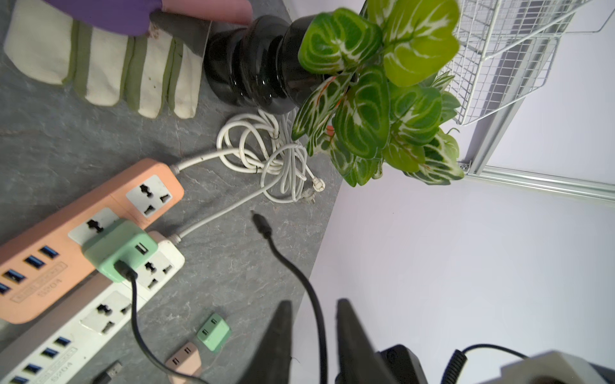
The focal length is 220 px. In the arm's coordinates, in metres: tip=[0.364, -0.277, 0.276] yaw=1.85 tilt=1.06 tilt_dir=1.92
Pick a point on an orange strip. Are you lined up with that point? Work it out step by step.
Orange strip: at (66, 219)
Where the gripper would land, going straight down: (94, 196)
Offset right in the image ≈ -0.023 m
Offset up in the image ≈ -0.010 m
Image right, in the arm's axes = (cos(yaw), sin(yaw)) = (cos(1.85), sin(1.85)) = (-0.276, 0.961)
Image up, in the arm's axes = (-sin(yaw), cos(yaw)) = (-0.961, -0.276)
Move = offset right × image right + offset up × image up = -0.023 × (-0.276, 0.961) + (-0.010) × (-0.961, -0.276) = (0.016, -0.019) m
Target = tip + move = (0.364, -0.277) + (0.016, -0.019) = (0.380, -0.296) m
Length of the move = √(0.016² + (-0.019)²) = 0.025 m
Lined up (within 0.02 m)? 0.025 ≥ 0.02, so no
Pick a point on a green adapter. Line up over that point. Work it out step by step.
Green adapter: at (112, 252)
Where the gripper would land, going straight down: (94, 196)
Offset right in the image ≈ -0.014 m (measured parallel to the ground, though from here the point appears right of the landing spot)
Offset up in the image ≈ -0.030 m
Image right, in the arm's axes = (cos(yaw), sin(yaw)) = (cos(1.85), sin(1.85)) = (-0.276, 0.961)
Image up, in the arm's axes = (-sin(yaw), cos(yaw)) = (-0.961, -0.276)
Move = offset right × image right + offset up × image up = -0.014 × (-0.276, 0.961) + (-0.030) × (-0.961, -0.276) = (0.033, -0.005) m
Target = tip + move = (0.364, -0.277) + (0.033, -0.005) = (0.397, -0.282) m
Length of the move = √(0.033² + (-0.005)²) = 0.033 m
Lined up already (within 0.02 m)? 0.033 ≥ 0.02, so no
